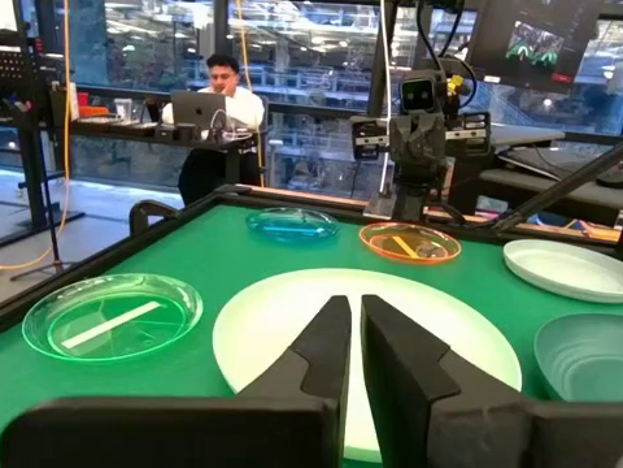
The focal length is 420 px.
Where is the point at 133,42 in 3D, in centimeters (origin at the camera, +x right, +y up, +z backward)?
(-135.1, 145.0, -317.6)

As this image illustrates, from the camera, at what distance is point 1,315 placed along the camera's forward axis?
0.39 m

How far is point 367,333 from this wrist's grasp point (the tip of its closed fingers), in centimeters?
1.9

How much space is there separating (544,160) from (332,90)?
2.28 meters

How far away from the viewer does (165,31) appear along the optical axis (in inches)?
122.62

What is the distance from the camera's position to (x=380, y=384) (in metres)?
0.08

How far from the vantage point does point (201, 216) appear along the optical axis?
28.65 inches

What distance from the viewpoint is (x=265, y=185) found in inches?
107.24

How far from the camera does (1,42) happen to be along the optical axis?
1954 mm

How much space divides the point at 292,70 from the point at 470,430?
3.29m

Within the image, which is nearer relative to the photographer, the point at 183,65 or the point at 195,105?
the point at 195,105

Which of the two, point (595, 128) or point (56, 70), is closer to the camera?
point (56, 70)

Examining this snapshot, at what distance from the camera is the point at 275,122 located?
10.651 ft

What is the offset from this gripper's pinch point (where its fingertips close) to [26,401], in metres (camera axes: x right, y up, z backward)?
(-0.221, -0.103, -0.198)

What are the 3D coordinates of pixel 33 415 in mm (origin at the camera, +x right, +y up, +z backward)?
(-23, -15, -35)

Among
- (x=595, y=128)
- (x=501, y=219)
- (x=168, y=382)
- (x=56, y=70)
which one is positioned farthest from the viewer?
(x=595, y=128)

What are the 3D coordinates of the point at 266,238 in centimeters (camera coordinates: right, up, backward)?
(-6.9, -0.7, -65.4)

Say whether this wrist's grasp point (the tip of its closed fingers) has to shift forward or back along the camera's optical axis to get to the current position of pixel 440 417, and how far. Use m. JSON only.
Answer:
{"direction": "back", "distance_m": 0.055}

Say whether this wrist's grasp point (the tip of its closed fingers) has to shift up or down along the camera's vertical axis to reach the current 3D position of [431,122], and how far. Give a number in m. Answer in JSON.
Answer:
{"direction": "up", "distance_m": 0.163}

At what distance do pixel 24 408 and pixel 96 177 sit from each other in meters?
3.82

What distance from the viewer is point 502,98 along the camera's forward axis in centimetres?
284.8

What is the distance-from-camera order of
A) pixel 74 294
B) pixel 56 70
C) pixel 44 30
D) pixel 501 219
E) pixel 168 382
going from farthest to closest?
pixel 44 30
pixel 56 70
pixel 501 219
pixel 74 294
pixel 168 382

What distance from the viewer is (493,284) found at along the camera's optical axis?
1.855 feet

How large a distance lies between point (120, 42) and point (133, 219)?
3.13 metres

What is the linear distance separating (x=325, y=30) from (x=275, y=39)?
0.36 metres

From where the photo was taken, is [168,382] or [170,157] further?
[170,157]

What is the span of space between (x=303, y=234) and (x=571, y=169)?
2.331ft
